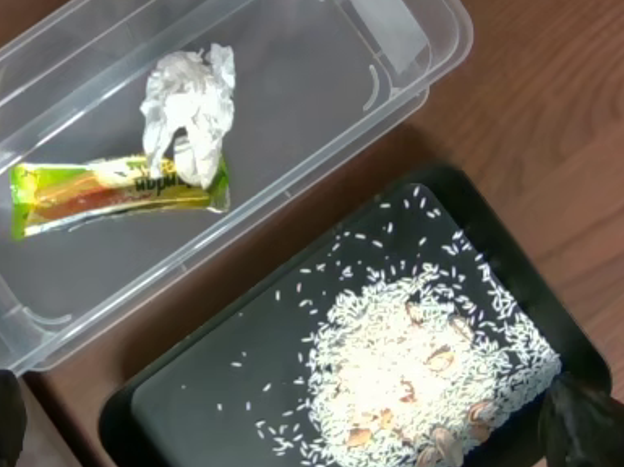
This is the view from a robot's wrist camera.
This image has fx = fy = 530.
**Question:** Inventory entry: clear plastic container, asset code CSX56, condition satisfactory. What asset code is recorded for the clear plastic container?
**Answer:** CSX56

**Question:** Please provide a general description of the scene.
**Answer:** Two containers rest on a brown wood-grain surface. The clear plastic one contains a crumpled white tissue-like item and a yellow-and-green packet, while the black tray holds white rice-like grains mixed with some brown pieces. Dark shapes, likely parts of the gripper, are visible at the lower left and right edges.

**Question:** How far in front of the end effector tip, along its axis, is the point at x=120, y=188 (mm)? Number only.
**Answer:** 233

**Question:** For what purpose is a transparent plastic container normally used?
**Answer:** It is normally used to store or carry items while keeping them visible.

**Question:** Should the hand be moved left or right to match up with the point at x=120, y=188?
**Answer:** left

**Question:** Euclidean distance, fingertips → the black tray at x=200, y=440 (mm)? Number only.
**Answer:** 278

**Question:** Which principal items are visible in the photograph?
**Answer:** Clear container, crumpled white item, yellow-and-green packet, black tray, white grains, brown pieces

